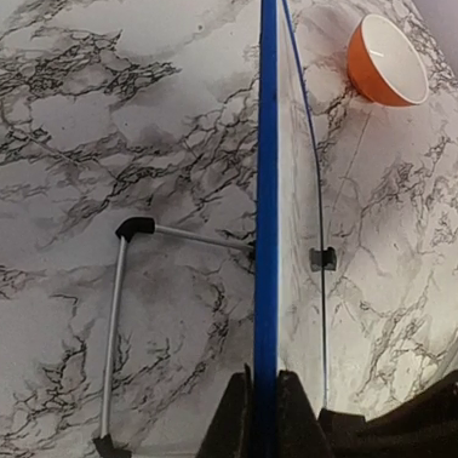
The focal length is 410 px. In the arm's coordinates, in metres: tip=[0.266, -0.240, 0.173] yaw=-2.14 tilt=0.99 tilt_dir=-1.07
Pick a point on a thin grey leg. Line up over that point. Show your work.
Thin grey leg: pixel (114, 338)
Spot straight below the gripper: (101, 352)
Error right in the image ≈ 0.008 m
Error up in the image ≈ 0.009 m
Image right, in the arm's axes = (cos(yaw), sin(yaw)) = (cos(-2.14), sin(-2.14)) = (-0.539, -0.842)
Image up, in the arm's axes = (-sin(yaw), cos(yaw)) = (0.842, -0.539)
Move = error right × image right + error up × image up = 0.008 × (-0.539, -0.842) + 0.009 × (0.842, -0.539) = (0.003, -0.012) m
Goal = tip + move = (0.266, -0.240) + (0.003, -0.012) = (0.269, -0.252) m
Length of the move = √(0.003² + (-0.012)²) = 0.012 m
Lined up before the move (within 0.02 m)? 0.012 < 0.02, so yes
